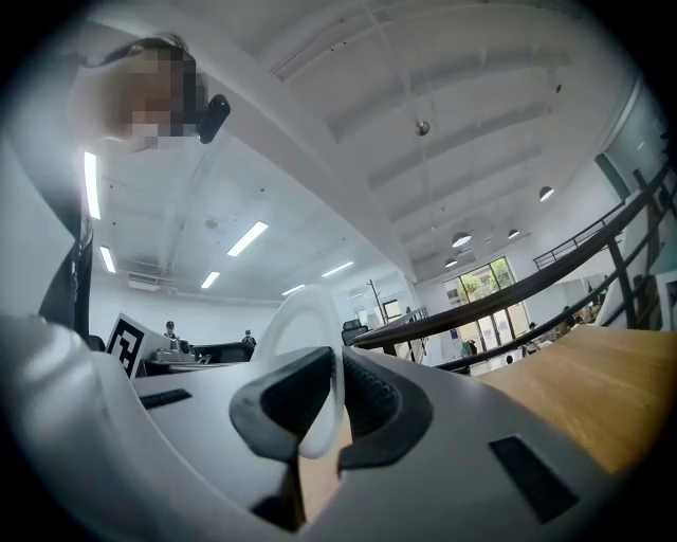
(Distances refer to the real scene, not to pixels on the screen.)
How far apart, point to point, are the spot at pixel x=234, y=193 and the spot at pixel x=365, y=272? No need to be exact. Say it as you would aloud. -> Four hundred ninety-seven centimetres
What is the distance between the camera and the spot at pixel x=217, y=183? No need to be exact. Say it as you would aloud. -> Two hundred thirty centimetres
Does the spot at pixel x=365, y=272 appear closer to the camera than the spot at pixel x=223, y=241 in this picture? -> Nope
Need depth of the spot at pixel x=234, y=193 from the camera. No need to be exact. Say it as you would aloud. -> Two hundred sixty-four centimetres
